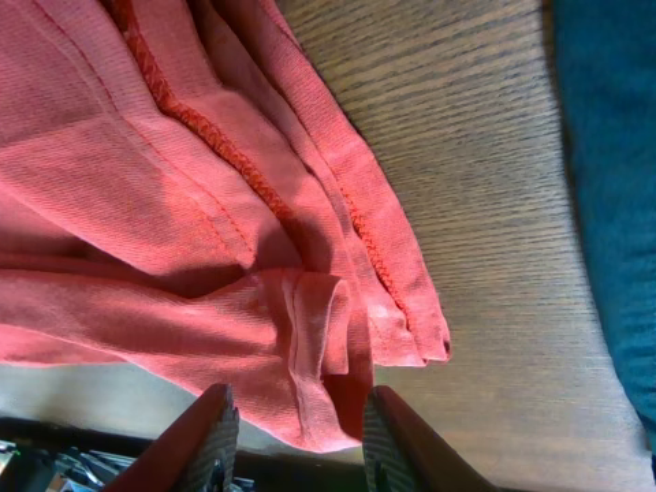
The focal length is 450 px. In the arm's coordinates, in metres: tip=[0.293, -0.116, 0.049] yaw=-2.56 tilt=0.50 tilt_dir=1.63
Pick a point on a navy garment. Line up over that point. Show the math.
Navy garment: pixel (647, 49)
Spot straight below the gripper: (327, 301)
Offset right in the picture ≈ 0.047 m
Offset up in the picture ≈ 0.060 m
Picture right, in the arm's axes = (cos(yaw), sin(yaw)) = (cos(-2.56), sin(-2.56)) = (-0.836, -0.549)
Picture up, in the arm's axes = (-sin(yaw), cos(yaw)) = (0.549, -0.836)
Move = offset right · picture right + offset up · picture up = 0.047 · (-0.836, -0.549) + 0.060 · (0.549, -0.836) = (-0.006, -0.076) m
Target = tip + move = (0.293, -0.116) + (-0.006, -0.076) = (0.287, -0.192) m
Distance to move = √((-0.006)² + (-0.076)²) = 0.076 m
Already lined up (within 0.02 m)? 0.076 ≥ 0.02, so no
